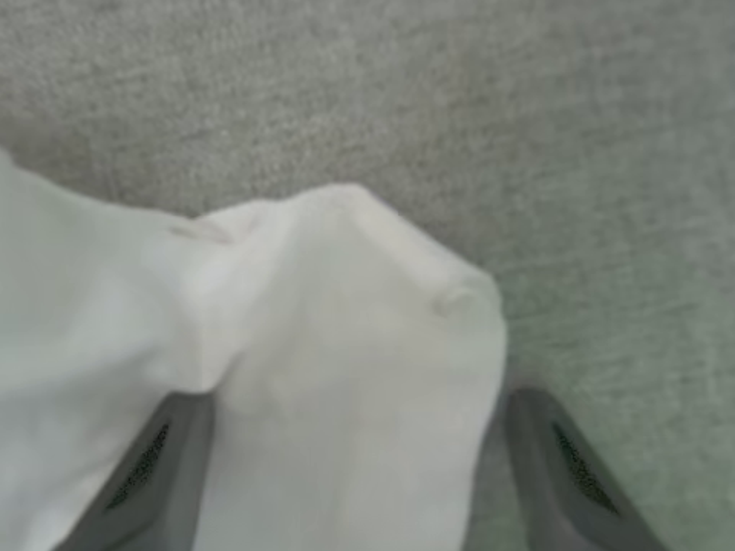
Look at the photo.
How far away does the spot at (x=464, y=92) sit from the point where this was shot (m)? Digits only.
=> 0.108
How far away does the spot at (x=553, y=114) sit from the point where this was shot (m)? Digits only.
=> 0.108
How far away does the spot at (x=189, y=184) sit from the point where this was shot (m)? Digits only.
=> 0.111
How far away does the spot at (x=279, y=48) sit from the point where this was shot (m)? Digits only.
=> 0.108
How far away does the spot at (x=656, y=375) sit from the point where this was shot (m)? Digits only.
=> 0.107
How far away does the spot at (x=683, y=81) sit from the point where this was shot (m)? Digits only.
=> 0.107
